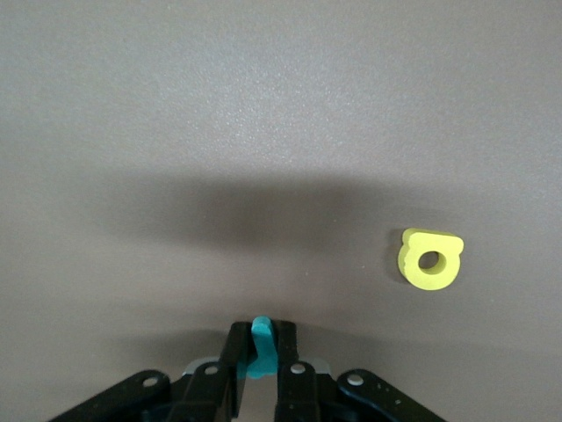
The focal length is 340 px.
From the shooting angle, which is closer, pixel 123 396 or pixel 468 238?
pixel 123 396

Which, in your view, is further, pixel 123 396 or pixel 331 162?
pixel 331 162

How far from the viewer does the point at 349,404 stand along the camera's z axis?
0.10m

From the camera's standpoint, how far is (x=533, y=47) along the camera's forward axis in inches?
5.46

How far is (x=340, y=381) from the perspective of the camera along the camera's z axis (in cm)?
10.9

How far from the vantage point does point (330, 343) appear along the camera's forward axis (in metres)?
0.16

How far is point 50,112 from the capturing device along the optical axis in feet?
0.47

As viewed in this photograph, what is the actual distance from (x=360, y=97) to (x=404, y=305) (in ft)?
0.31

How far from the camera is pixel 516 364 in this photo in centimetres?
16.0

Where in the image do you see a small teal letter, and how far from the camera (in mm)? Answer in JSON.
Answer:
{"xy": [259, 345], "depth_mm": 151}

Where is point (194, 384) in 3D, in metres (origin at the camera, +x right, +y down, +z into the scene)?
(-0.029, 0.054, 0.108)

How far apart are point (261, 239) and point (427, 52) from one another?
0.10 meters

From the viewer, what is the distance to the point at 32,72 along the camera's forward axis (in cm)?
13.9

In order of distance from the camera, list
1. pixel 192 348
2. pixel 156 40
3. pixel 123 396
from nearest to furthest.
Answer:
pixel 123 396 → pixel 156 40 → pixel 192 348

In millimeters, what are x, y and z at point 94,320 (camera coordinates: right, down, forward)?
(-87, 49, 156)

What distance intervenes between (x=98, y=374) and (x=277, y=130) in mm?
141

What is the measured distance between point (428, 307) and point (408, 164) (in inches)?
2.60

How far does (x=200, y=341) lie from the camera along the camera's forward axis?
6.22 inches
